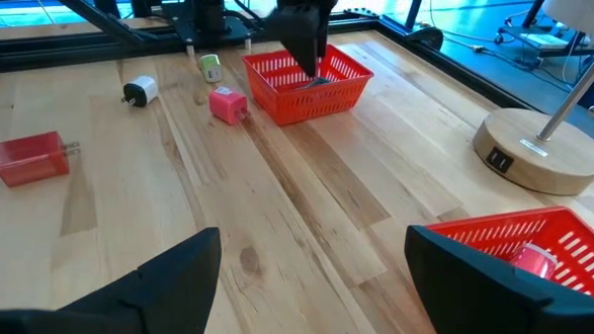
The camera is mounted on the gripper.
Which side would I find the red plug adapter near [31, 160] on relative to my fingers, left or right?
Left.
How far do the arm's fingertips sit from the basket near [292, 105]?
Approximately 0.330 m.
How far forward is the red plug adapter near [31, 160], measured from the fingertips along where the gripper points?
Approximately 0.213 m.
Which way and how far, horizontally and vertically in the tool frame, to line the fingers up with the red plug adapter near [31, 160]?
Left by 0.268 m / down by 0.037 m.
